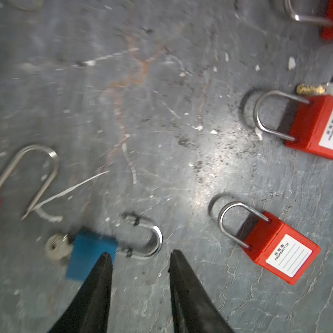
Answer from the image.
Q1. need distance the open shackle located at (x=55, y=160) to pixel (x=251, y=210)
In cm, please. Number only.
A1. 16.3

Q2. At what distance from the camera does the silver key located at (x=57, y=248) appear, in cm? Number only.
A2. 14.3

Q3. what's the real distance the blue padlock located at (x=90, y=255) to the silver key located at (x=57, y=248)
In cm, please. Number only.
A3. 2.8

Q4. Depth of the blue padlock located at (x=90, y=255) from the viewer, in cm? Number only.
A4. 14.4

